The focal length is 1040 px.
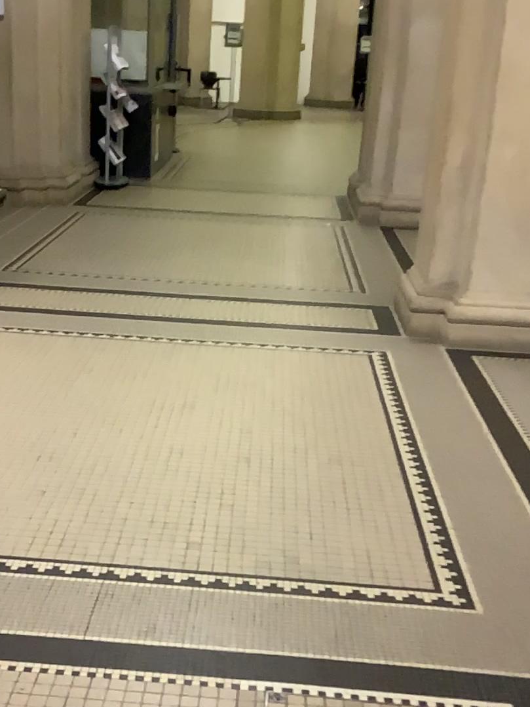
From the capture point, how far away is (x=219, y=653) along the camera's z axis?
2631 mm

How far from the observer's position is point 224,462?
383cm

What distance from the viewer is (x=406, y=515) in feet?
11.5

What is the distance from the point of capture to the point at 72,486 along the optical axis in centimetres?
354

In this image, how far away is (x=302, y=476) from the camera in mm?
3748

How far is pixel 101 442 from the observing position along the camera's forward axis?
3933 millimetres

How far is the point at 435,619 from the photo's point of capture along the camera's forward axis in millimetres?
2886

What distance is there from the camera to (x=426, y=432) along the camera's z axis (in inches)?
167

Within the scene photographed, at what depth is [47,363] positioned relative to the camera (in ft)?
15.7
